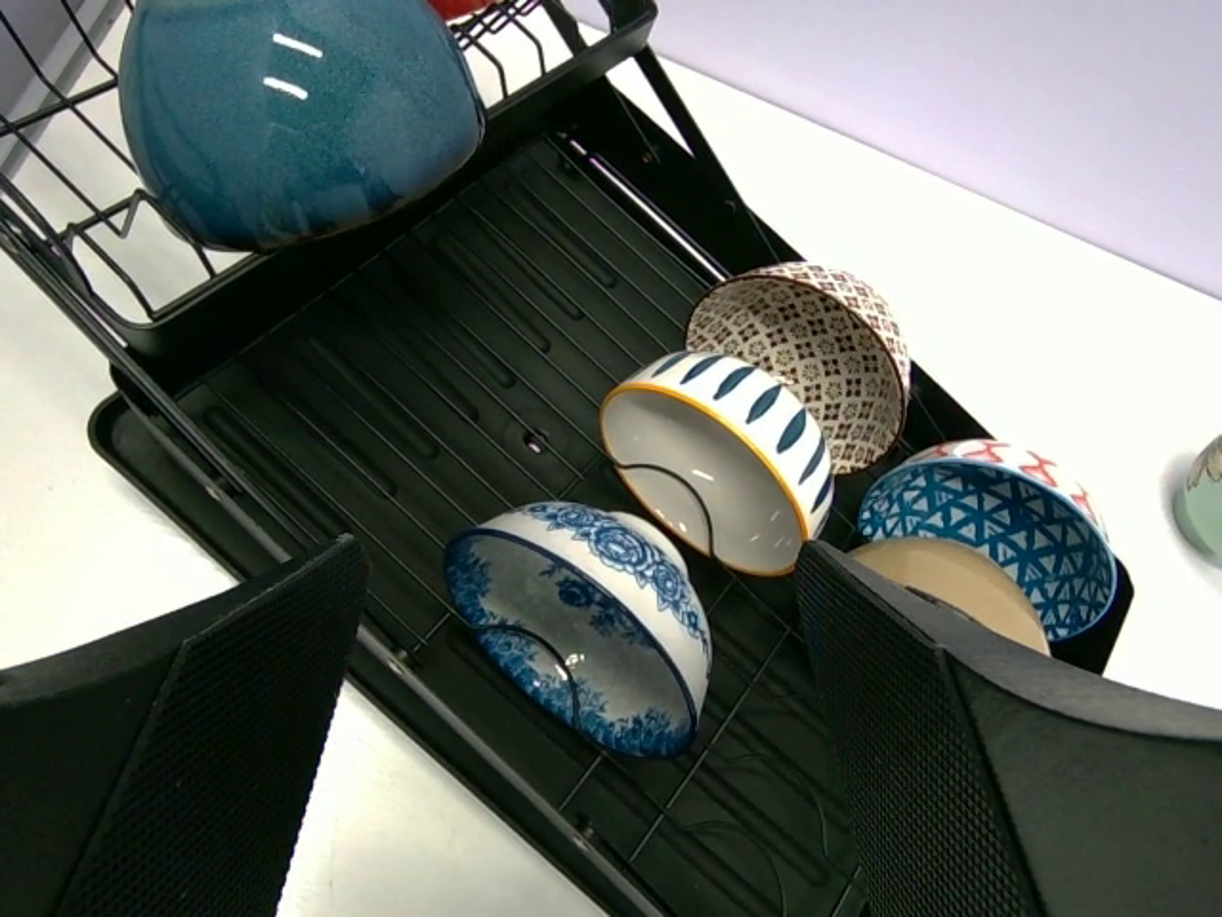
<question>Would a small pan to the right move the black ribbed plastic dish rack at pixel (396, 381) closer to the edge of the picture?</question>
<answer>yes</answer>
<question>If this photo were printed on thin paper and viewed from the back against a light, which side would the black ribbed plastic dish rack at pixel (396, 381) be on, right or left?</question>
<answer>right</answer>
